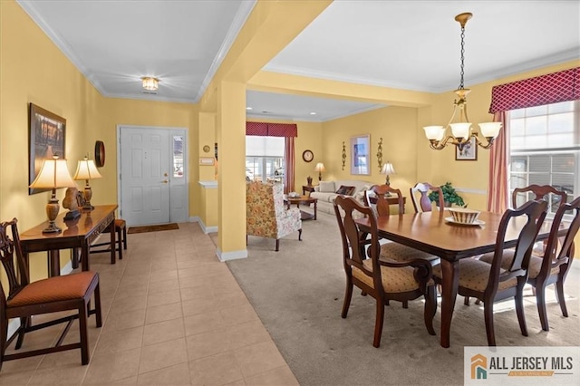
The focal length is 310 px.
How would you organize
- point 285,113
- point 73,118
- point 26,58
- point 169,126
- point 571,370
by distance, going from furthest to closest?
point 285,113 > point 169,126 > point 73,118 > point 26,58 > point 571,370

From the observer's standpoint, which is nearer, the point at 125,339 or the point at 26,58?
the point at 125,339

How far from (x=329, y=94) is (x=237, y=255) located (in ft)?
8.87

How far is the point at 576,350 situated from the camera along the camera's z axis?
6.87 feet

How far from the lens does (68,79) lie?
3.71 m

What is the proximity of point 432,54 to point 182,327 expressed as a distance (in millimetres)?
4003

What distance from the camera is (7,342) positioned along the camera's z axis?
206 centimetres

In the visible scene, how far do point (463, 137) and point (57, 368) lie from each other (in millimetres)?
3588

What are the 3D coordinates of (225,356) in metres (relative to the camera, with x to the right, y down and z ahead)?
(-0.43, 1.09, 2.04)

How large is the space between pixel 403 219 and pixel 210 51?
2.89m

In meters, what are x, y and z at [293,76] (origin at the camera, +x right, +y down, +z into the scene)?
(0.04, -1.63, 4.30)

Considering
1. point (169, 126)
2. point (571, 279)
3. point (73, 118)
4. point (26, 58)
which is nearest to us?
point (26, 58)

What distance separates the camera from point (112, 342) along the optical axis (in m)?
2.19

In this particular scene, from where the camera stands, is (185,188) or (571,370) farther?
(185,188)

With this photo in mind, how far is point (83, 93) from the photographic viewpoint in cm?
439

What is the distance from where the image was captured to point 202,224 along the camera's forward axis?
5891 mm

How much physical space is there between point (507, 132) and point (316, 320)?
386cm

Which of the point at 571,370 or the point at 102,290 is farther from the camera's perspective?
the point at 102,290

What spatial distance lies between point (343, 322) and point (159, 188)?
497cm

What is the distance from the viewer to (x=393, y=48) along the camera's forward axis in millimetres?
3564

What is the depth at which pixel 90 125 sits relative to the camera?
483cm

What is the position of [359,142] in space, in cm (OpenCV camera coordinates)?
(174, -127, 771)

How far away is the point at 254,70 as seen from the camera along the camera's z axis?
3449 millimetres
